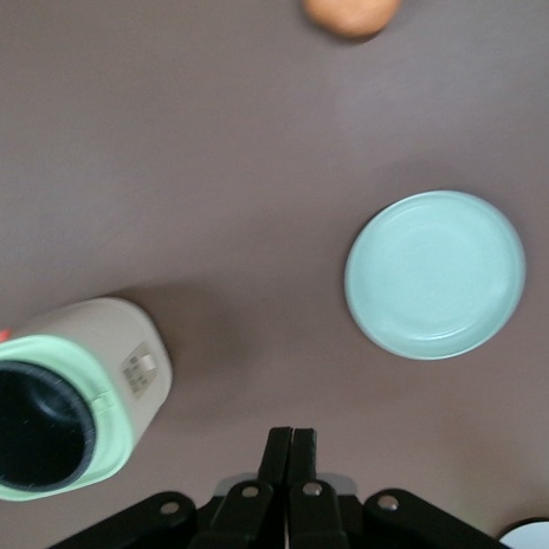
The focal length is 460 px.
The pale green plate — how wide is it in reality?
Options: 0.143 metres | 0.208 metres | 0.303 metres
0.208 metres
the depth at the small grey button panel?
Options: 0.158 metres | 0.495 metres | 0.339 metres | 0.232 metres
0.495 metres
